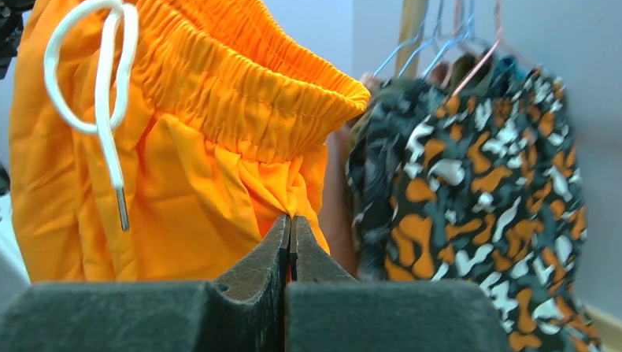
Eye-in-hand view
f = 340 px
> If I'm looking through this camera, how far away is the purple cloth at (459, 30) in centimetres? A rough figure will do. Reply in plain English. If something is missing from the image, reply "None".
None
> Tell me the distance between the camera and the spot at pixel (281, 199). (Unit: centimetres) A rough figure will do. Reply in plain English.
In camera coordinates, the spot at pixel (281, 199) has a depth of 15 centimetres.
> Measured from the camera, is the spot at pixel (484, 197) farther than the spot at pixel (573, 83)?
no
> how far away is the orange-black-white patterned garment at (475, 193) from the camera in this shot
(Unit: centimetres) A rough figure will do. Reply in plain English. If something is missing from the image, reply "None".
Relative to the camera, the orange-black-white patterned garment at (475, 193) sits at a depth of 43 centimetres.
